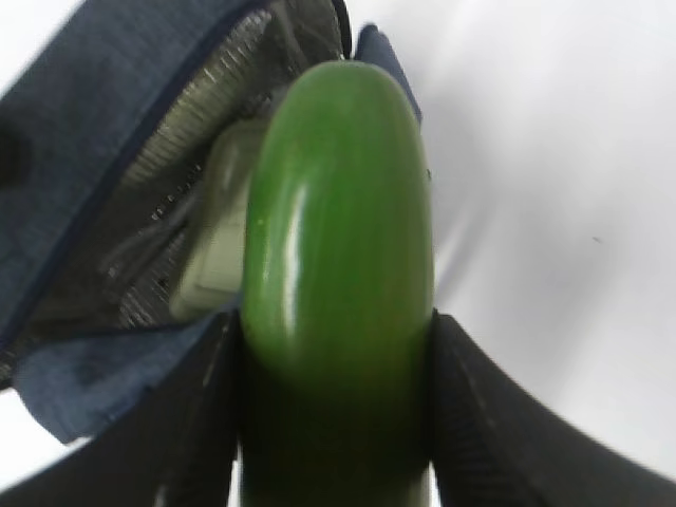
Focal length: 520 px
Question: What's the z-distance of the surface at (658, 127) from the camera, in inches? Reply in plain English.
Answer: The depth is 12.3 in.

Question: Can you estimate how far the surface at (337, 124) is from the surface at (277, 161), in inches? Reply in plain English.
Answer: Looks like 0.6 in.

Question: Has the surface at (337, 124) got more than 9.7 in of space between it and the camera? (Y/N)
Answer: N

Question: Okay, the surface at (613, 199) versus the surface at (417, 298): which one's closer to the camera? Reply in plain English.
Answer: That would be the surface at (417, 298).

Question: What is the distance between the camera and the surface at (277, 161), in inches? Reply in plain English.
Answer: Maybe 4.1 in.

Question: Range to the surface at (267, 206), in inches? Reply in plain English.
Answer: I'd say 4.1 in.

